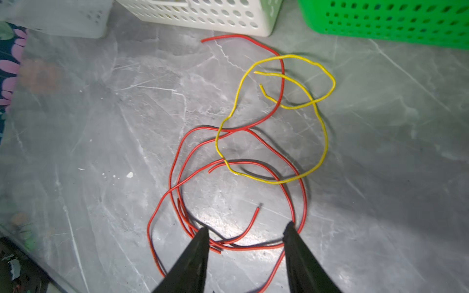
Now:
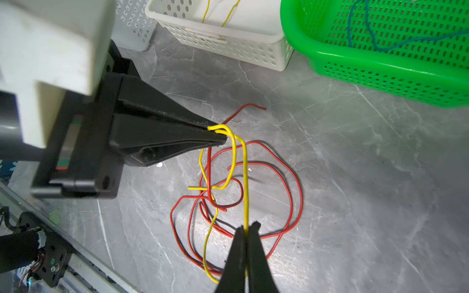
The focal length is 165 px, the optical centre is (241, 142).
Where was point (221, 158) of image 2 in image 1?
[199, 161]
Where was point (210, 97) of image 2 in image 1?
[181, 84]
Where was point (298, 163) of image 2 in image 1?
[297, 161]
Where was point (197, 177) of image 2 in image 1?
[173, 187]
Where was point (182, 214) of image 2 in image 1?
[159, 234]
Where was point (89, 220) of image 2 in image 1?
[62, 245]
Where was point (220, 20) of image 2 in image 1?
out of view
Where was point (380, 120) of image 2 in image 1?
[414, 87]
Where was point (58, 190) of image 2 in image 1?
moved
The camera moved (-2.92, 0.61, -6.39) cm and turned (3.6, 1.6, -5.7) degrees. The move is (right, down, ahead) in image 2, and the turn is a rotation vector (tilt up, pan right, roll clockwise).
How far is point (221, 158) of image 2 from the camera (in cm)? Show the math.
In image 1: (199, 161)
Lens distortion: small
Corrected for the turn = (199, 161) rotated by (-3.6, -1.6, 5.7) degrees = (191, 167)
Parallax in x = 191 - 221 = -30 px
Pixels from centre = 191 - 241 = -50 px
Depth = (focal length · move right - pixels from centre · move ahead) / parallax = (165 · (-2.92) - (-50) · (-6.39)) / (-30) = (-481.8 - 319.5) / (-30) = -801.3 / (-30) = 26.7 cm
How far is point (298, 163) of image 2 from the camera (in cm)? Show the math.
In image 1: (297, 161)
Lens distortion: small
Corrected for the turn = (297, 161) rotated by (-3.6, -1.6, 5.7) degrees = (290, 177)
Parallax in y = 177 - 163 = 14 px
Pixels from centre = 177 - 142 = 35 px
Depth = (focal length · move down - pixels from centre · move ahead) / parallax = (165 · 0.61 - 35 · (-6.39)) / 14 = (100.65 - (-223.65)) / 14 = 324.3 / 14 = 23.2 cm
